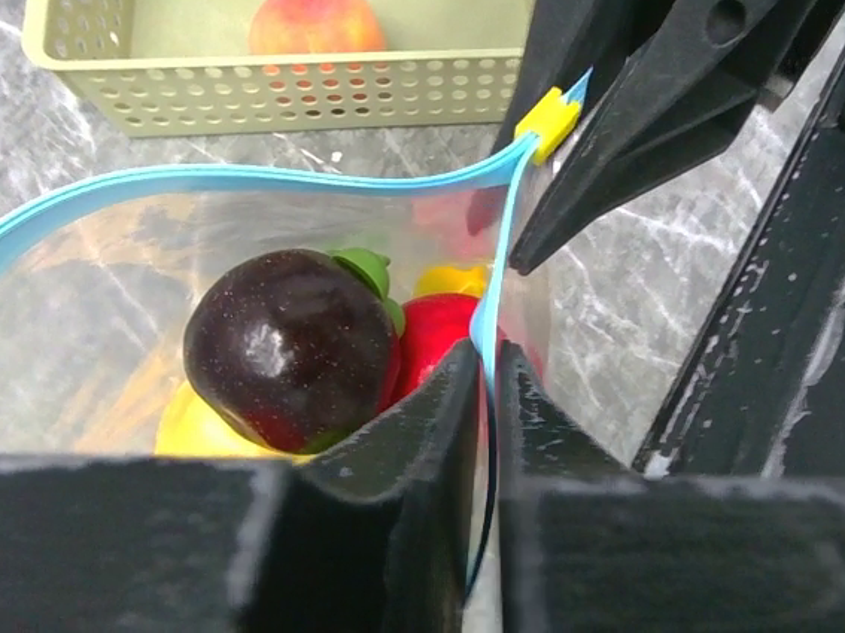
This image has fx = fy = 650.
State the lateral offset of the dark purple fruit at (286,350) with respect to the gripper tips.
left by 5.8 cm
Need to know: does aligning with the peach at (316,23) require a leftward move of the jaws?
yes
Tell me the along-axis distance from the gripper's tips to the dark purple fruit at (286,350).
approximately 1.6 cm
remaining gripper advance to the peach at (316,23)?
approximately 25.9 cm
